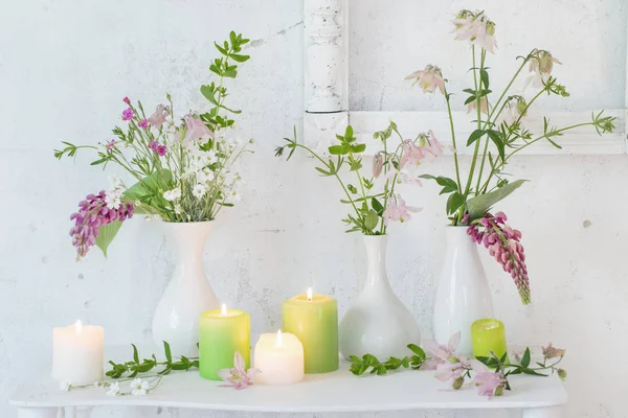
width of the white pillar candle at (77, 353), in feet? 0.2
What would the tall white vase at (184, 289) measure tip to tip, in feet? 0.6
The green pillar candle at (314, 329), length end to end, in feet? 0.4
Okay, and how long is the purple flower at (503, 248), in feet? 0.4
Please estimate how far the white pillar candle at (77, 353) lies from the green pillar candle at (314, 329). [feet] 1.1
